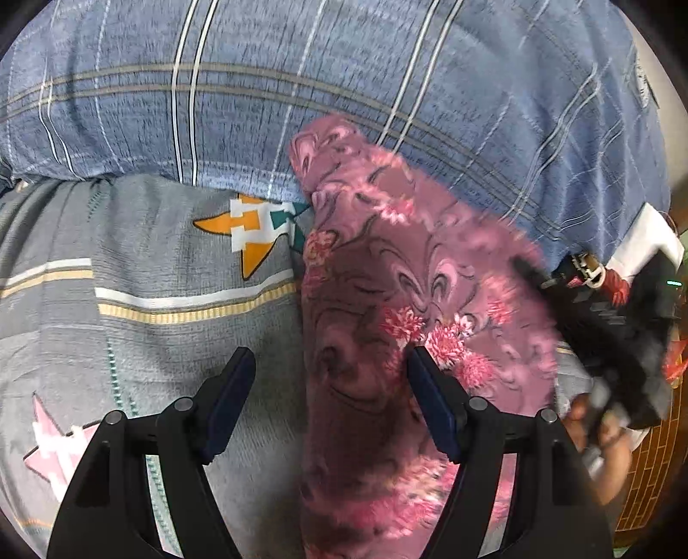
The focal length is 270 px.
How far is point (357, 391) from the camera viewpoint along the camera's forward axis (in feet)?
0.334

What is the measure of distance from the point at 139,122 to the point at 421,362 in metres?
0.258

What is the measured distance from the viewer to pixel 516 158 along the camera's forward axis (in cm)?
19.2

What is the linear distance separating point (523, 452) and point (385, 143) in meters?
0.220

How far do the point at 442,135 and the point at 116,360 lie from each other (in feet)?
0.910

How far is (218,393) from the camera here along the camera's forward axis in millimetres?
77

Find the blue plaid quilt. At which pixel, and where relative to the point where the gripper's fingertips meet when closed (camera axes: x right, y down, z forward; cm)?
(344, 94), offset (0.8, -17.6, 3.3)

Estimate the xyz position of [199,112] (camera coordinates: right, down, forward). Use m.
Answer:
(-0.103, -0.130, 0.153)

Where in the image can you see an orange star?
(244, 232)

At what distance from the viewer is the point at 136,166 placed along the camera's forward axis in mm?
166

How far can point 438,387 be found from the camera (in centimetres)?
8.3

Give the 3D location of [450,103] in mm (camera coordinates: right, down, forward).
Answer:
(95, -145, 163)

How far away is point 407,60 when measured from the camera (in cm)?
14.0

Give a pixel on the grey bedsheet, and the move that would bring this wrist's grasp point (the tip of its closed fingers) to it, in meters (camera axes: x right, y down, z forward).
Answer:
(150, 344), offset (-0.094, -0.003, -0.020)

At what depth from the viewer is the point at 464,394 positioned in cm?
7.8

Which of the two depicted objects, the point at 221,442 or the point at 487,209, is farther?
the point at 487,209

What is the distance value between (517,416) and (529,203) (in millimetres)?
265

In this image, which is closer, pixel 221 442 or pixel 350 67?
pixel 221 442

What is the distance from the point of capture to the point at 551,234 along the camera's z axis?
0.265m

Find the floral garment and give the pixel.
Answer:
[409,301]

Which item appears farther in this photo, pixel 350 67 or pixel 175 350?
pixel 350 67
